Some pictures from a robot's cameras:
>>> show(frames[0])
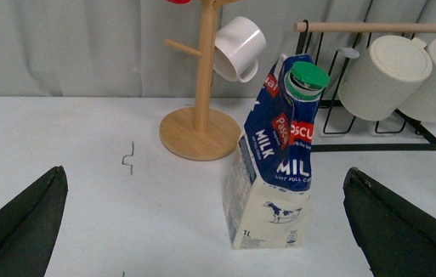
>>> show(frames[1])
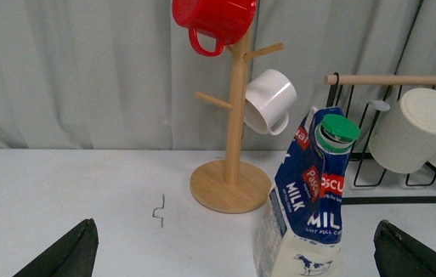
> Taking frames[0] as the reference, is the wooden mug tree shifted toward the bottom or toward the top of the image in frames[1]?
Toward the bottom.
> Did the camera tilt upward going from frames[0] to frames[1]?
Yes.
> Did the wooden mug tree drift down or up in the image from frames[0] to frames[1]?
Down.
